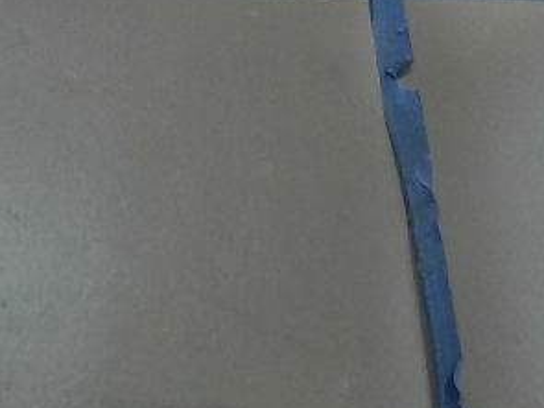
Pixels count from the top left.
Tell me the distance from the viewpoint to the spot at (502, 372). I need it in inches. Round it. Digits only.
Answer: 7
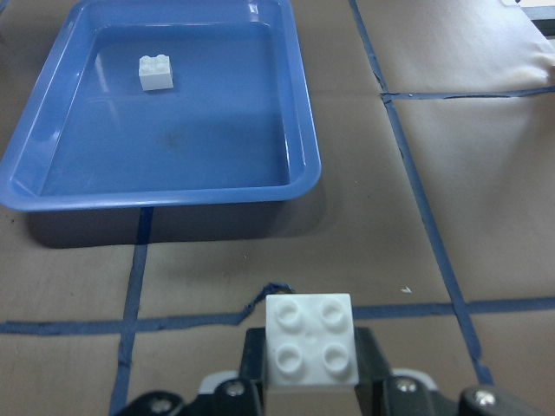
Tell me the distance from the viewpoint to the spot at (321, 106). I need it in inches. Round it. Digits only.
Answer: 17
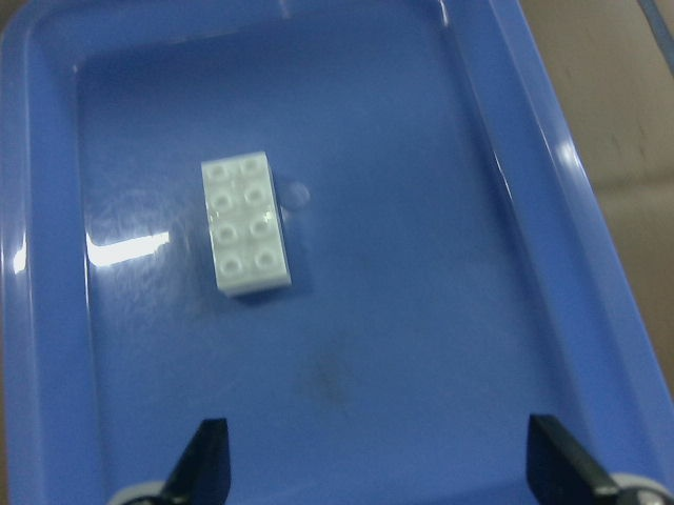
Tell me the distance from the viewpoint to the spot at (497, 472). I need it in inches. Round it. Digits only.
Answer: 9
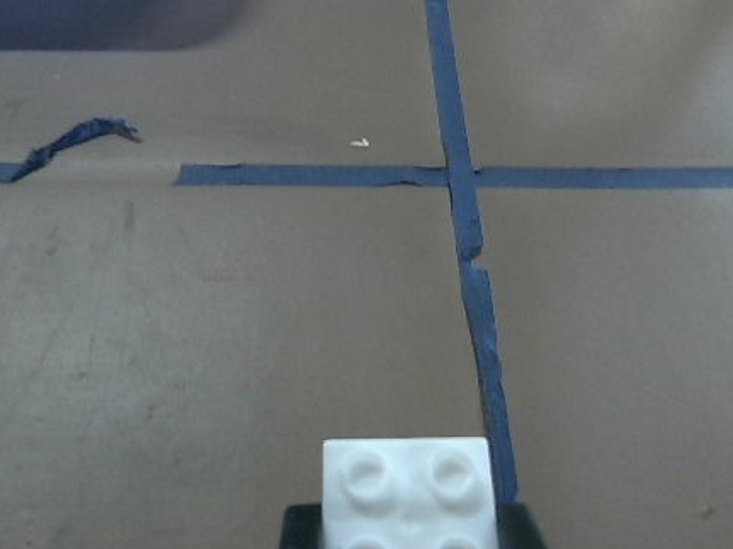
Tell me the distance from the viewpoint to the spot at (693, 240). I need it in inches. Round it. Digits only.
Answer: 11
